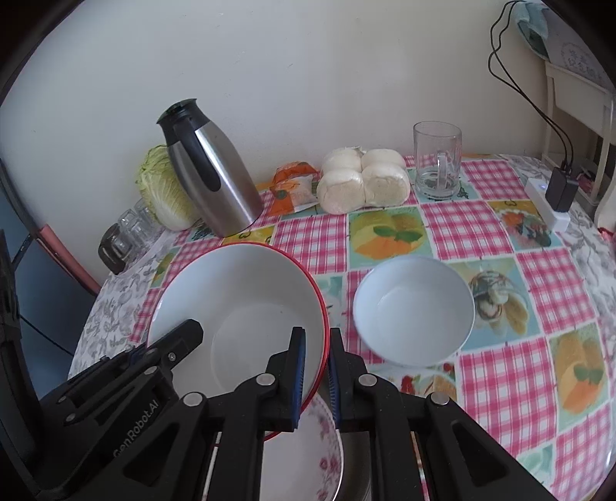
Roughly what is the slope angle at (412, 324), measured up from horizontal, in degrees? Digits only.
1
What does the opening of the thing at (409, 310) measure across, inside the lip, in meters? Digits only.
0.104
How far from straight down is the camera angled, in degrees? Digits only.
46
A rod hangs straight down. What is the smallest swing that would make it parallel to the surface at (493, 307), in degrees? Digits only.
90
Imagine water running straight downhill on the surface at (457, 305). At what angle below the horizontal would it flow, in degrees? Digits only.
47
